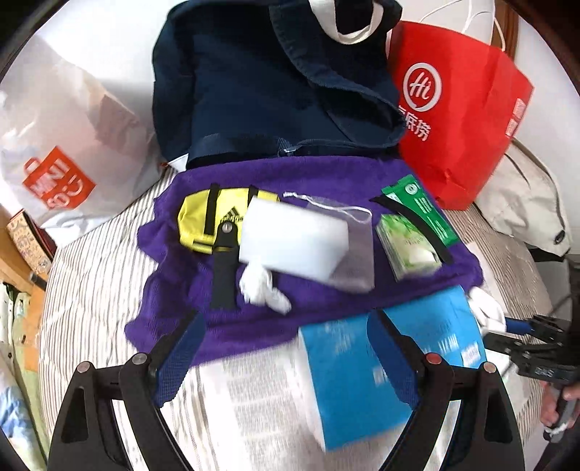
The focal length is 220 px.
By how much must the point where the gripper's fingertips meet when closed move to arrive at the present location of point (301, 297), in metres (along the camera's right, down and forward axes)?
(0.014, 0.007, 0.072)

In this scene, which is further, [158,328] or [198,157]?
[198,157]

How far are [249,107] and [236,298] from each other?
26.1 cm

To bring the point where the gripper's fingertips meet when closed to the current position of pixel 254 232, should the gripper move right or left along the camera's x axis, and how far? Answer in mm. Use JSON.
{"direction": "left", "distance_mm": 24}

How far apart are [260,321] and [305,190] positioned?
0.177m

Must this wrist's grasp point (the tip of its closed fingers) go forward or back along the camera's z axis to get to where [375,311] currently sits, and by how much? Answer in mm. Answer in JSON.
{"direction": "back", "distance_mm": 28}

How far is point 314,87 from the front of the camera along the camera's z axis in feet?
0.860

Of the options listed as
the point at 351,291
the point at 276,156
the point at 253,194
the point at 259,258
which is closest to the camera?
the point at 259,258

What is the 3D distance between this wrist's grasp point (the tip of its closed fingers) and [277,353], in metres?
0.072

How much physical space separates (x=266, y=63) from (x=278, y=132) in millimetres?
109

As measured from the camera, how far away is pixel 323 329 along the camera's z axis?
0.445ft

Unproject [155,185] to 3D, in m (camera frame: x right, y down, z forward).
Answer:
(-0.206, -0.105, 0.297)

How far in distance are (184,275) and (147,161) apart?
206 mm

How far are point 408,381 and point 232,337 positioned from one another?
0.411ft

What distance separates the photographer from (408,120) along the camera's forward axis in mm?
271

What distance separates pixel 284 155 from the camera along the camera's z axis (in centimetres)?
27.7

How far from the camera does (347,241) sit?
0.170 metres

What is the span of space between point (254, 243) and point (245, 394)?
0.127m

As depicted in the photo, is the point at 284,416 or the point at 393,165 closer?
the point at 284,416

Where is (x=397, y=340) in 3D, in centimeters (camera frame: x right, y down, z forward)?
(4.7, 3.7, 7.9)

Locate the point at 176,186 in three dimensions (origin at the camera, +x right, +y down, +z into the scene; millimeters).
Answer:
(-134, -80, 241)

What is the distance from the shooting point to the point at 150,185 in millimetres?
289

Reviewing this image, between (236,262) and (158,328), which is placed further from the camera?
(236,262)

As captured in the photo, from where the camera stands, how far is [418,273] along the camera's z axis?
19.7cm

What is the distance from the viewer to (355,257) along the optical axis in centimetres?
21.9

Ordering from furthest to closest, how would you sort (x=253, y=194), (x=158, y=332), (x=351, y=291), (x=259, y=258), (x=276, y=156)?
(x=276, y=156) → (x=253, y=194) → (x=351, y=291) → (x=259, y=258) → (x=158, y=332)

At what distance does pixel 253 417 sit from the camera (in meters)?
0.145
